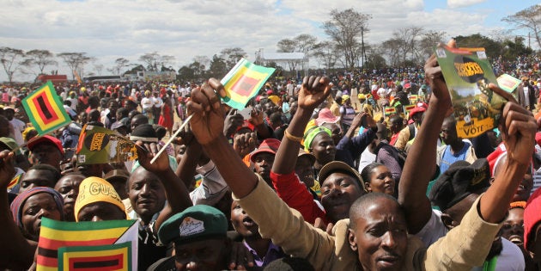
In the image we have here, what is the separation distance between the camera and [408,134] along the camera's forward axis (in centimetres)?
629

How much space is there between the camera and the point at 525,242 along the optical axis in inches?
90.4

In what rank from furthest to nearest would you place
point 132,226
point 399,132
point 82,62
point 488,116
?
point 82,62 > point 399,132 > point 132,226 > point 488,116

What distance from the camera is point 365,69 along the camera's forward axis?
5653 centimetres

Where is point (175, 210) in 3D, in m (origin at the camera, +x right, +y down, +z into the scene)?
(-0.59, 0.46, 2.73)

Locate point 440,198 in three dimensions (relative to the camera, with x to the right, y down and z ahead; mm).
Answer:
(993, 365, 2580)

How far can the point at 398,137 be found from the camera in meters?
6.30

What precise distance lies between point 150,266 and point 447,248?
1566 millimetres

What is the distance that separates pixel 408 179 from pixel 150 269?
4.71ft

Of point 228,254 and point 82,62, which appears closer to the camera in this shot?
point 228,254

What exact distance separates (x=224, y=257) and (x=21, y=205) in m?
1.43

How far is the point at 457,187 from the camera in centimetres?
254

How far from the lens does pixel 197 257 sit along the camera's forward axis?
2.32 meters

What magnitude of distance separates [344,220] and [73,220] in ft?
6.98

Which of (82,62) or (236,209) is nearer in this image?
(236,209)

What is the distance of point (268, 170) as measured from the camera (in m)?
3.52

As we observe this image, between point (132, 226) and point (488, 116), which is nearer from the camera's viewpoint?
point (488, 116)

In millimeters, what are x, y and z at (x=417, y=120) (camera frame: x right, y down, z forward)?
(2285, -240, 6875)

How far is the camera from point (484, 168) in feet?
8.61

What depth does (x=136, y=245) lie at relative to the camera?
6.59 feet

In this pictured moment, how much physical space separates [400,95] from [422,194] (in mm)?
10306

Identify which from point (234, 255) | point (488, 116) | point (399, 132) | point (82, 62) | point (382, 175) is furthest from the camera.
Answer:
point (82, 62)

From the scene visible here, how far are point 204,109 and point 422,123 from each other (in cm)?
100
